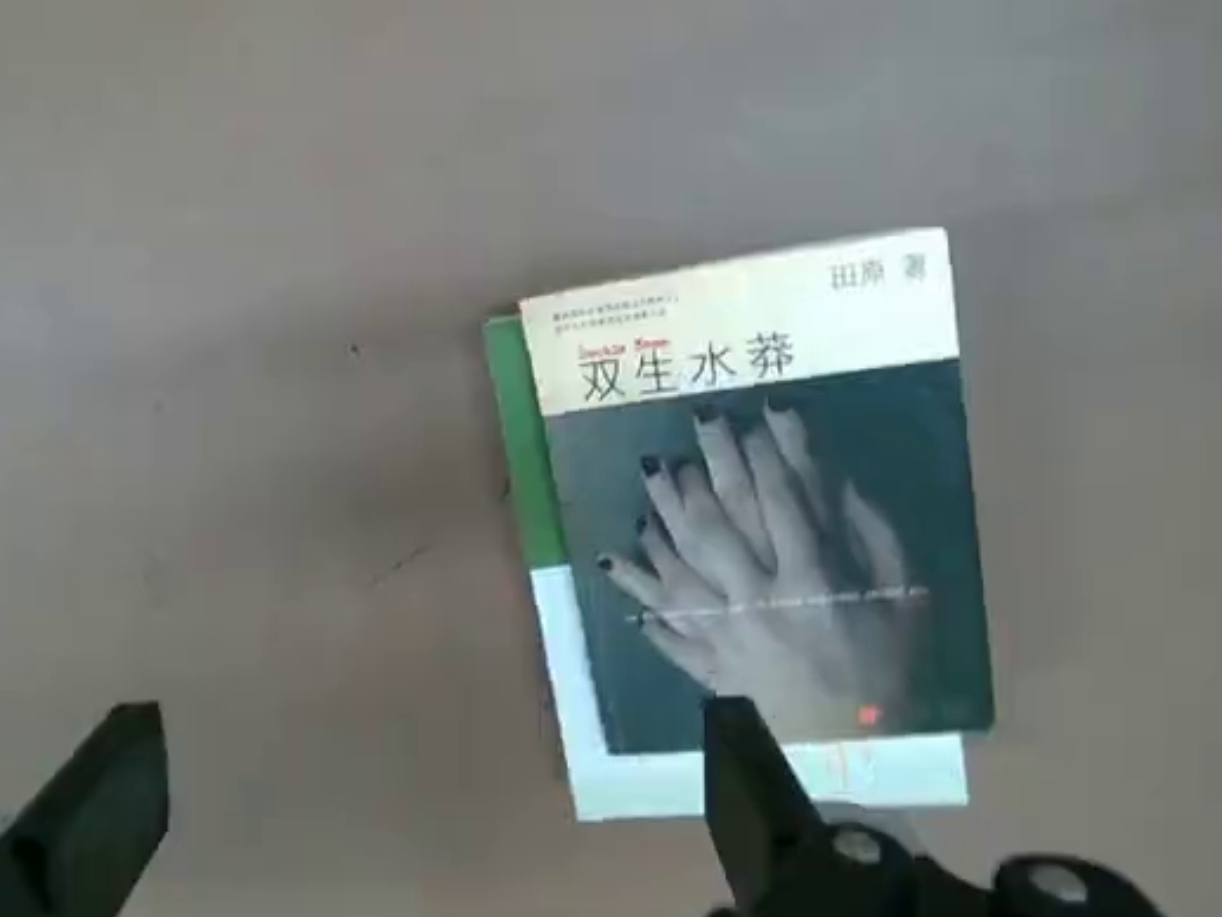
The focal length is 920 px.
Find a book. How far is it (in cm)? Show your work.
Location: (807, 355)
Endpoints: (531, 568), (972, 513)
Span in pixels = √((972 - 531)² + (568 - 513)²) = 444 px
Actual span ≈ 18.3 cm
Distance = focal length × actual span / span in pixels = 920 × 18.3 / 444 = 37.9 cm
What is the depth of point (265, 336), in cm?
45.8
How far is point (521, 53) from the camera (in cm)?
41.6
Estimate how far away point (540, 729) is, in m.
0.470
